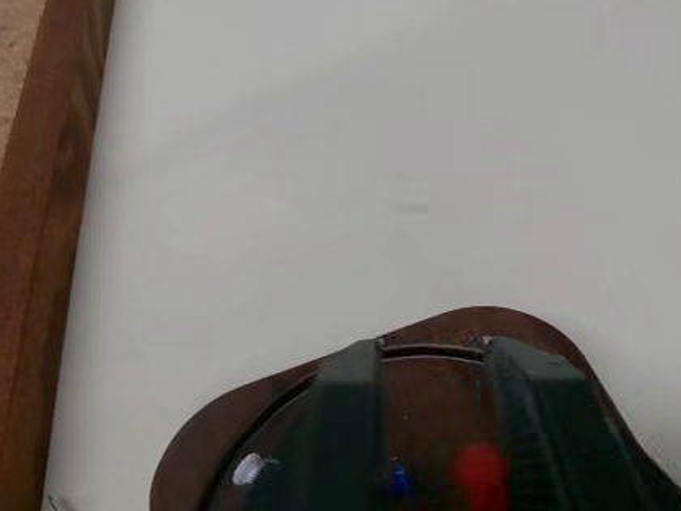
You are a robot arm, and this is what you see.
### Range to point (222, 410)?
14cm

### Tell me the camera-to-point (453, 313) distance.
14cm

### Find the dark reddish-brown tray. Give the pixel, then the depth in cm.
(207, 464), 13cm

